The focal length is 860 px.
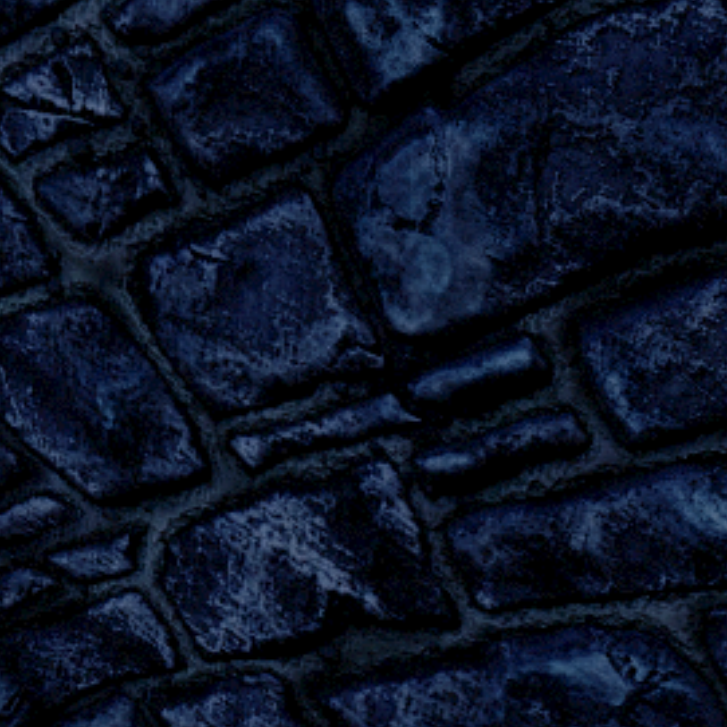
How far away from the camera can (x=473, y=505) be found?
8.49 ft

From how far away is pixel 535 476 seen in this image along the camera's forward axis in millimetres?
2461

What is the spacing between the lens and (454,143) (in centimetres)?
209

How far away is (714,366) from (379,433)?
3.15ft

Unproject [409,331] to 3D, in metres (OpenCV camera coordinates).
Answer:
(0.13, -0.10, 2.40)

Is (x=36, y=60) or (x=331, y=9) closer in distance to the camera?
(x=331, y=9)

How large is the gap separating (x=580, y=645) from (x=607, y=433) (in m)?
0.71

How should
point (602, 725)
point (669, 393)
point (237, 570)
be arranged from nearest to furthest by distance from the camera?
point (669, 393), point (602, 725), point (237, 570)

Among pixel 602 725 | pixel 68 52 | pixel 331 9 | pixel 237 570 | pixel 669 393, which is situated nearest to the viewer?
pixel 331 9

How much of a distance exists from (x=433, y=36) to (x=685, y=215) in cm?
74

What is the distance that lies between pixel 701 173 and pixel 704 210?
0.09m

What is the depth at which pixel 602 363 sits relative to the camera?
223 cm

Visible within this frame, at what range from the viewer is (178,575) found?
10.6ft

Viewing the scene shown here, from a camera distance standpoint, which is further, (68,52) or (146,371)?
(146,371)

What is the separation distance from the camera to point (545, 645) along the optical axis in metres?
2.72

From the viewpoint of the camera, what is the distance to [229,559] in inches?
121

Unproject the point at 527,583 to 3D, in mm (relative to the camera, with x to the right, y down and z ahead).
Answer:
(475, 605, 2641)

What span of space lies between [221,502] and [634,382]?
4.72 ft

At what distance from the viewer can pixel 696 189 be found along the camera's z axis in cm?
193

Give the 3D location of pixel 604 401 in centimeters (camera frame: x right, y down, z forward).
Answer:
(63, 8, 227)

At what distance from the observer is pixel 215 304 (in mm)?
2617

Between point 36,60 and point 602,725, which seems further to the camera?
point 602,725

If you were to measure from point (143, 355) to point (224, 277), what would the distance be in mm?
452
